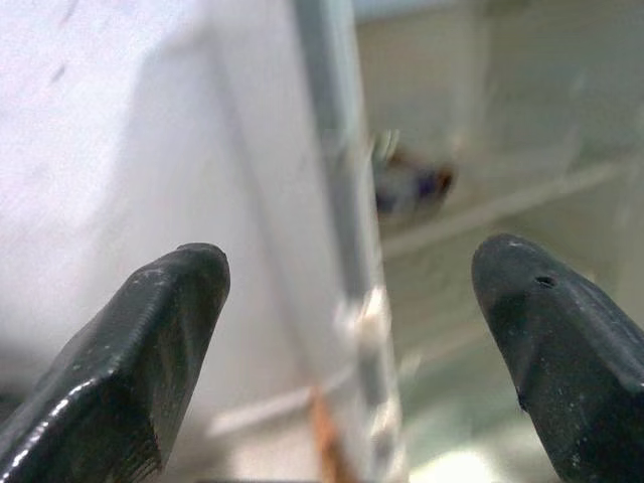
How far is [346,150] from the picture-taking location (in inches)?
9.59

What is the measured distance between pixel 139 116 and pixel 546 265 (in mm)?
623

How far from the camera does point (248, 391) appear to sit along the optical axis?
0.88 meters

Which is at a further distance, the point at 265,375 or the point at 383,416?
the point at 265,375

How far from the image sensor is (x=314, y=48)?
215 mm

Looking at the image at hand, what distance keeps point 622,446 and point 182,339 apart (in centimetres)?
7.0

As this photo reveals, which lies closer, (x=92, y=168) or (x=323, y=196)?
(x=323, y=196)

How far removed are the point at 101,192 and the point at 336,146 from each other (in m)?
0.51

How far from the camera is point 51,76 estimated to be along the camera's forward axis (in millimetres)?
537

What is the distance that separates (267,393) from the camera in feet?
2.96

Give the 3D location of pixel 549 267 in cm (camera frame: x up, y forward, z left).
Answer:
(-0.5, 7.8, -4.3)

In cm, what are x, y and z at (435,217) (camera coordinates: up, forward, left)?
(2.4, 42.4, -11.4)

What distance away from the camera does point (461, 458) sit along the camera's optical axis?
1.963ft

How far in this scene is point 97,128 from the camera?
578mm

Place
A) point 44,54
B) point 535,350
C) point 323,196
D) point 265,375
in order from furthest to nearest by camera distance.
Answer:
1. point 265,375
2. point 44,54
3. point 323,196
4. point 535,350

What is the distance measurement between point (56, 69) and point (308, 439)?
837 mm

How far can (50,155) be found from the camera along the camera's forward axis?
22.60 inches

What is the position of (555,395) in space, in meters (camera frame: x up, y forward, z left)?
(-0.027, 0.070, -0.040)

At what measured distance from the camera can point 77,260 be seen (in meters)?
0.65

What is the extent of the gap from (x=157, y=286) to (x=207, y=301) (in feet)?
0.06

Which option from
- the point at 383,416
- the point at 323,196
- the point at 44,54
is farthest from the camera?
the point at 44,54

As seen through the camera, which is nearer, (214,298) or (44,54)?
(214,298)
